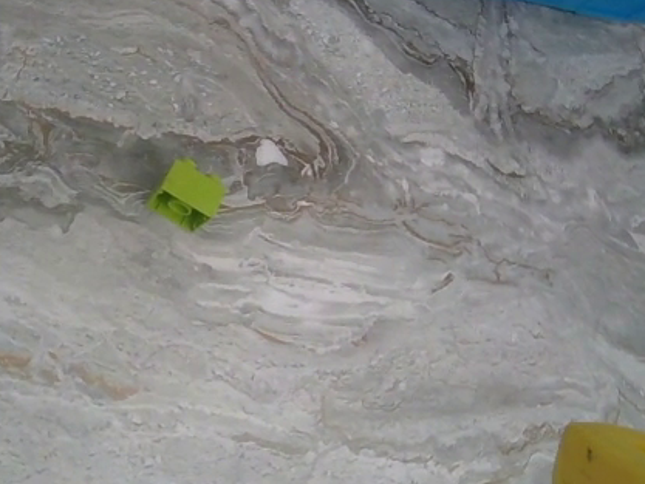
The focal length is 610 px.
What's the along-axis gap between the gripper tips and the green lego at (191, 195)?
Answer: About 223 mm
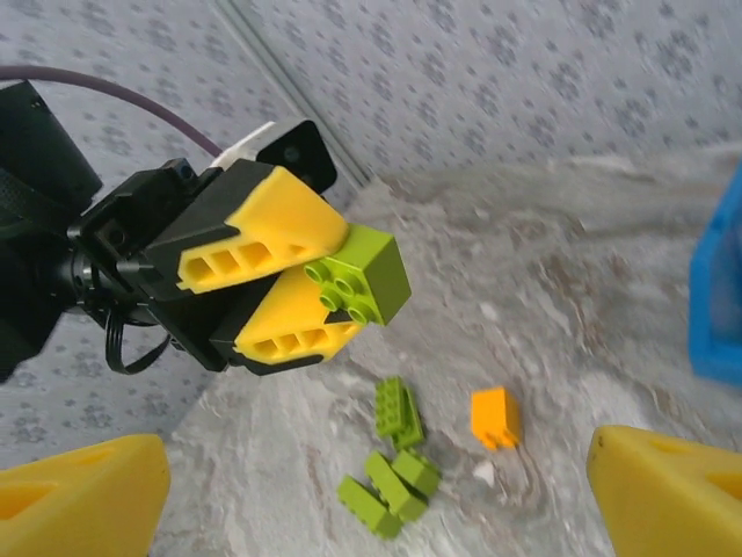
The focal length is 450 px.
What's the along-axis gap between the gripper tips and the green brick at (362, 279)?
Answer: About 73 mm
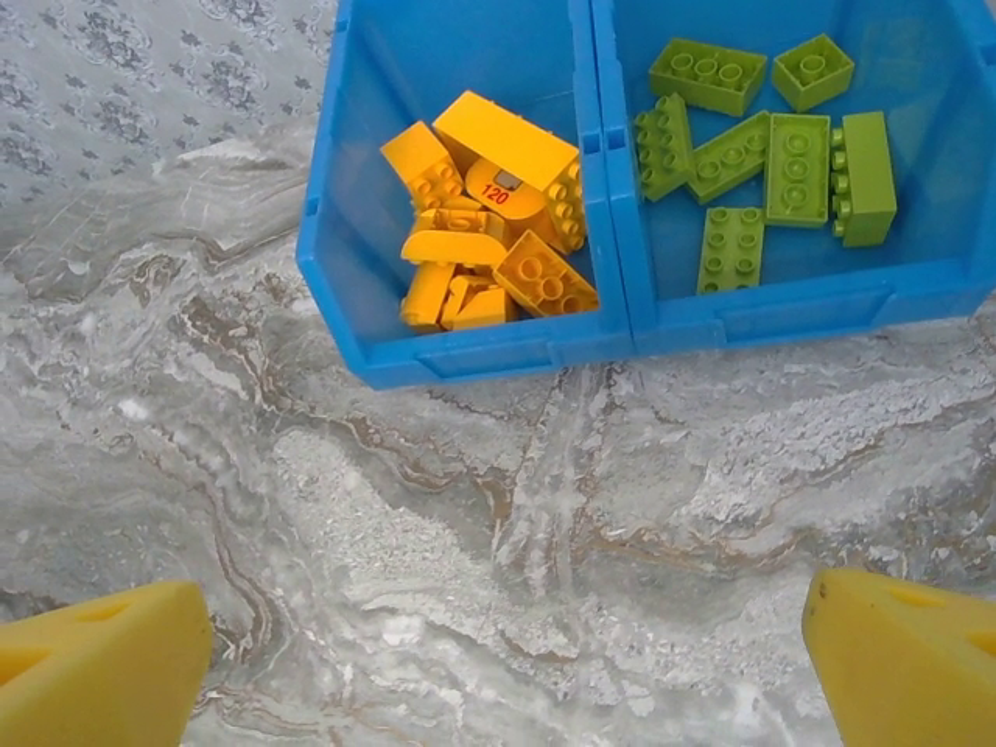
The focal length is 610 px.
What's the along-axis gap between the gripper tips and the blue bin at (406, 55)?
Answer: About 379 mm
